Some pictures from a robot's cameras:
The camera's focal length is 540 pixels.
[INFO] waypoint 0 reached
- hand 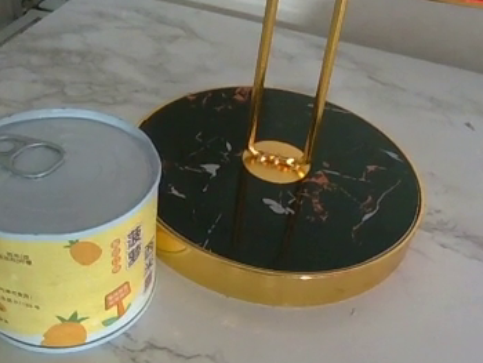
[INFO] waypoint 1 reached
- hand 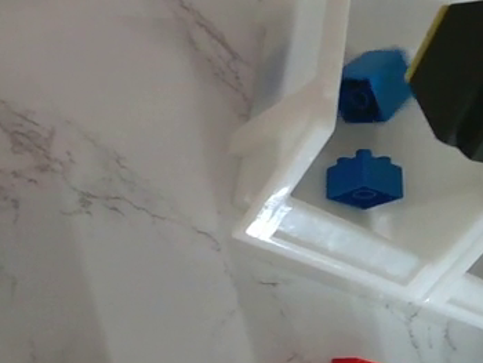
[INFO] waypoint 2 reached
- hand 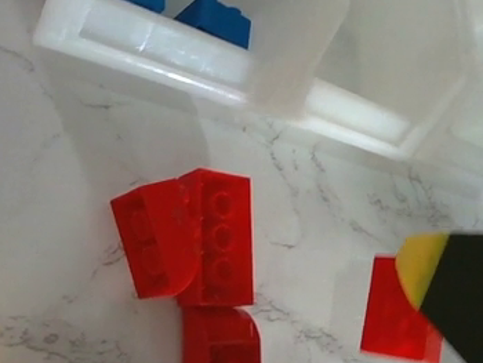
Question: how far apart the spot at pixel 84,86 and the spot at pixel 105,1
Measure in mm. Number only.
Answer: 49

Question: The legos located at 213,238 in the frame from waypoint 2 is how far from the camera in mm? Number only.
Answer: 254

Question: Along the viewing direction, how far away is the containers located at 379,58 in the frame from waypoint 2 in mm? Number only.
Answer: 381

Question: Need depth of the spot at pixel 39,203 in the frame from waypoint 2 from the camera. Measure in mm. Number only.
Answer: 229

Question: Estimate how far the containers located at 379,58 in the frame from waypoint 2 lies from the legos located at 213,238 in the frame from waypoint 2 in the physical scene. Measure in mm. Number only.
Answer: 202

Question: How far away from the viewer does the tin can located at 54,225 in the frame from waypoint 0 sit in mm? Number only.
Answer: 176

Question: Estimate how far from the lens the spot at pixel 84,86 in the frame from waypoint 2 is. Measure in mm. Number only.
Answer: 254

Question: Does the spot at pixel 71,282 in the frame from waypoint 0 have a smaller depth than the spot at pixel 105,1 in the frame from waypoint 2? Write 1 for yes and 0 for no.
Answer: 1

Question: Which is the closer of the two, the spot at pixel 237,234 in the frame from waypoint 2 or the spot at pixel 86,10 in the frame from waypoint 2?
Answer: spot at pixel 86,10 in the frame from waypoint 2

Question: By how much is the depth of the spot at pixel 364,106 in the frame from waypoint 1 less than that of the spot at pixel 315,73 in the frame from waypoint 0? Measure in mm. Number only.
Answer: 97

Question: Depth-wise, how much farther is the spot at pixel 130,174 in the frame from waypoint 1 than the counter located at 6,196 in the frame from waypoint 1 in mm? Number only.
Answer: 34

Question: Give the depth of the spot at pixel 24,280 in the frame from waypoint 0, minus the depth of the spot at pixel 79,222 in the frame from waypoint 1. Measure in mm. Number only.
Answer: -54

